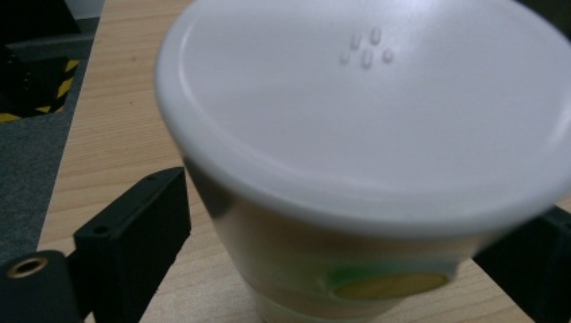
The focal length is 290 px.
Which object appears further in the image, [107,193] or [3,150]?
[3,150]

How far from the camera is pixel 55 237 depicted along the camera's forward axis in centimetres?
15.5

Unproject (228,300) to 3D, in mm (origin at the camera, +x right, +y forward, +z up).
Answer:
(-27, 136, -65)

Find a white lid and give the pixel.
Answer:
(364, 101)

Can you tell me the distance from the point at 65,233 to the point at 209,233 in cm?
7.8

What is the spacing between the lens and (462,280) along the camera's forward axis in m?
0.14

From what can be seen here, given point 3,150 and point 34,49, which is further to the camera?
point 34,49

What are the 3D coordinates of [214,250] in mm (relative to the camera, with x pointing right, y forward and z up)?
(-36, 149, -45)

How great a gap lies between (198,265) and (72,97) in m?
1.29

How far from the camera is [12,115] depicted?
3.478ft

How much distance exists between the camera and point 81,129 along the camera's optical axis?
19.9 cm

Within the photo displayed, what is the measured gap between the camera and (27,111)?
3.496ft

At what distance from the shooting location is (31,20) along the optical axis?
118.2 cm

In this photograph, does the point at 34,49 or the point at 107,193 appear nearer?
the point at 107,193

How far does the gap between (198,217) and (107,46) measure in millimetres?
201

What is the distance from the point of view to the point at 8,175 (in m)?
0.90

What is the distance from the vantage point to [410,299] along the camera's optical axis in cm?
13.6

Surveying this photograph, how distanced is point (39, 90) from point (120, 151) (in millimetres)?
1294
